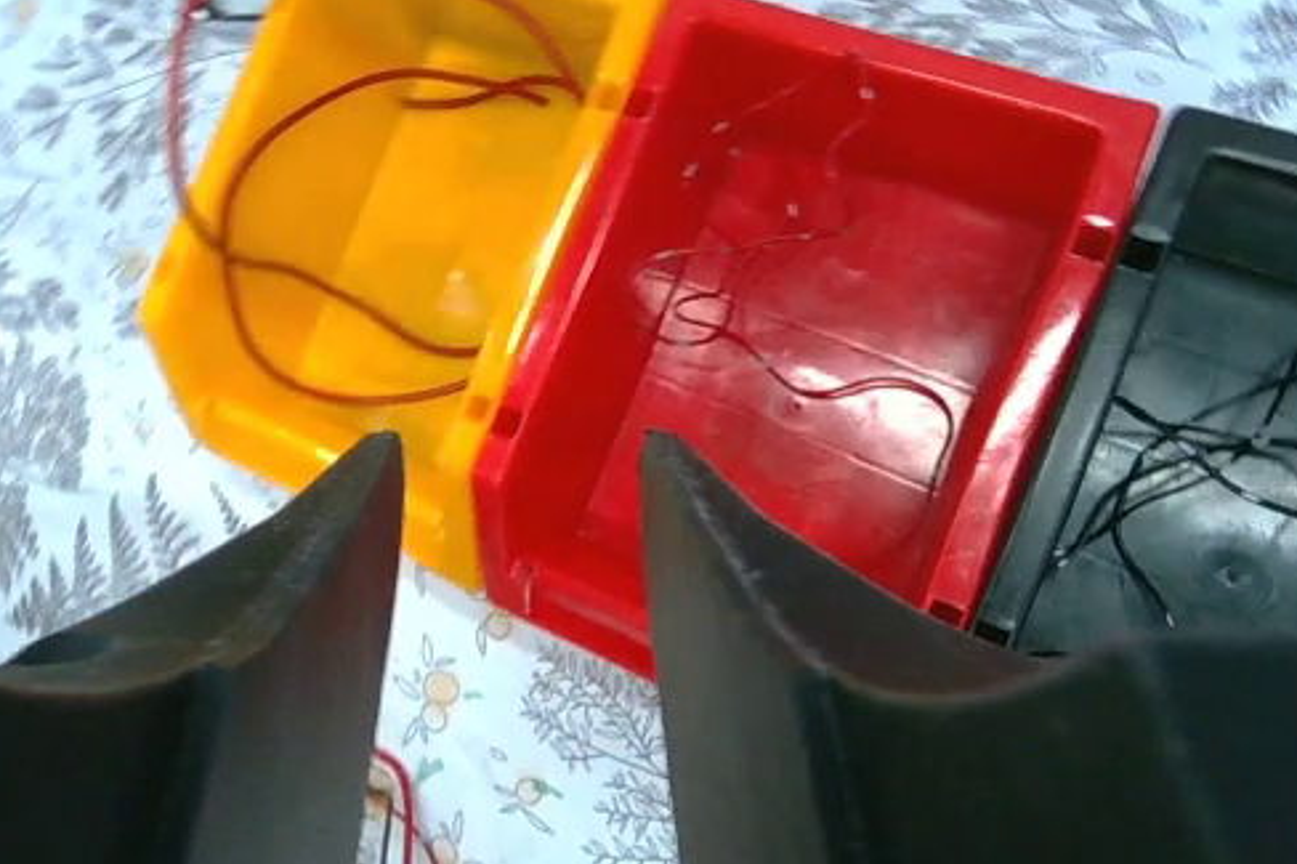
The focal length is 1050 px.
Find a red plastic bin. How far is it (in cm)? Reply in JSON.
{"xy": [939, 216], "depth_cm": 31.3}
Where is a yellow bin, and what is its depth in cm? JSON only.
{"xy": [431, 216], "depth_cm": 37.4}
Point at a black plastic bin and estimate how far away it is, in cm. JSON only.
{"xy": [1247, 272], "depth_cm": 27.8}
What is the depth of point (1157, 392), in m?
0.284
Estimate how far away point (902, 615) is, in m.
0.084
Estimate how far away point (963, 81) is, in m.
0.243
